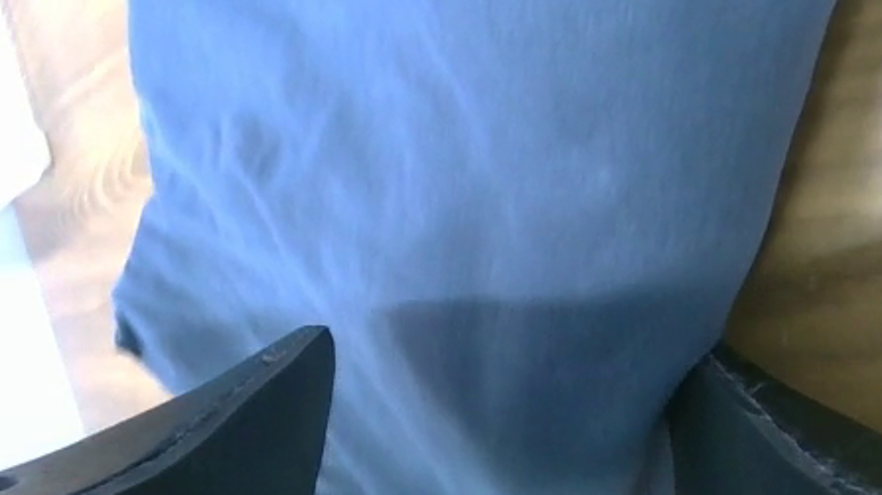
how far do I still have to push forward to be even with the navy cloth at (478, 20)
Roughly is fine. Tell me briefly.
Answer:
4cm from the fingertips.
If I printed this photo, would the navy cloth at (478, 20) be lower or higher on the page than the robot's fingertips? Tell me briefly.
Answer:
In the photo, the navy cloth at (478, 20) appears higher than the robot's fingertips.
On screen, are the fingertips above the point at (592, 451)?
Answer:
Yes.
